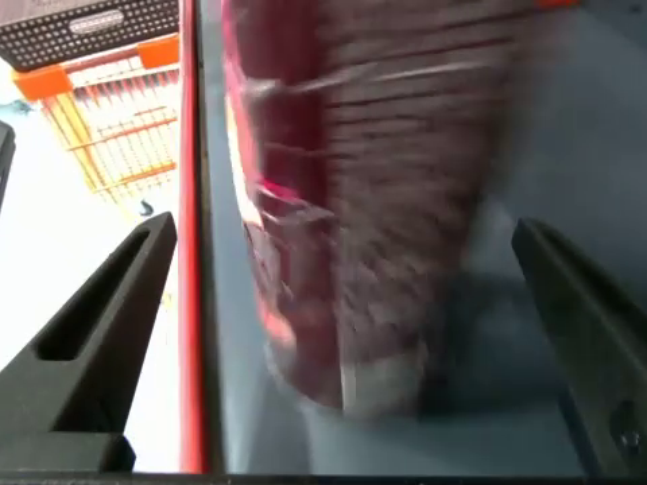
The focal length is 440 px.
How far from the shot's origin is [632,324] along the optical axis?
0.285ft

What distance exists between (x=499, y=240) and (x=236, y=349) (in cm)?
13.2

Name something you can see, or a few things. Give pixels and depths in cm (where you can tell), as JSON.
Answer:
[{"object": "can", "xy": [357, 202]}, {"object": "orange cart", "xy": [76, 54], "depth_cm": 63.9}]

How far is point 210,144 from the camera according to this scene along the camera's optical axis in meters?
0.276

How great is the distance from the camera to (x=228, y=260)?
0.712 ft

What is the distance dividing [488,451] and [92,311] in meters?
0.135

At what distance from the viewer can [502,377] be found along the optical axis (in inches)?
6.63

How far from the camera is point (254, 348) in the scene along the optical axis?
0.609 feet

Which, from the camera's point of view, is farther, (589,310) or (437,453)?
(437,453)

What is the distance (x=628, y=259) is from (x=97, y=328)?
21.3 cm

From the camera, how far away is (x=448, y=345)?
0.179 meters

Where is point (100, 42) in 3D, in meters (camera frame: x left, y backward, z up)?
(0.329, -0.640, 0.295)

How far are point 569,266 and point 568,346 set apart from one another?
18 millimetres

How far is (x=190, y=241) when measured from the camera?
0.223 meters

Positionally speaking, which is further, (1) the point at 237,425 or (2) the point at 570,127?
(2) the point at 570,127

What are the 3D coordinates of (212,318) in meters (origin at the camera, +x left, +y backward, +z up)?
(0.050, -0.197, -0.034)

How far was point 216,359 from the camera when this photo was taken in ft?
0.605

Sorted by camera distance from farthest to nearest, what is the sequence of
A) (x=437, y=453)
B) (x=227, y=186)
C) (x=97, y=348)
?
(x=227, y=186) > (x=437, y=453) > (x=97, y=348)
